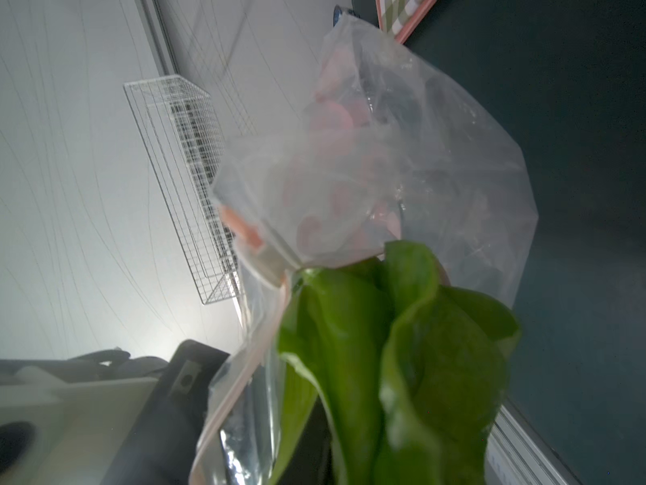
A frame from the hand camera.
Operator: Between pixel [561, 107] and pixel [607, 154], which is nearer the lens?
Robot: pixel [607, 154]
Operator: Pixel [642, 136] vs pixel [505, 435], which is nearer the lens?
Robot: pixel [642, 136]
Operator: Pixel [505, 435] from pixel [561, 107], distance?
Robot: 34.3 cm
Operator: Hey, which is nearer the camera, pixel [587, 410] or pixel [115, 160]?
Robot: pixel [587, 410]
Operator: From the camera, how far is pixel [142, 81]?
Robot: 59.1 cm
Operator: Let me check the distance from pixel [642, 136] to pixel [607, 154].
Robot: 1.8 cm
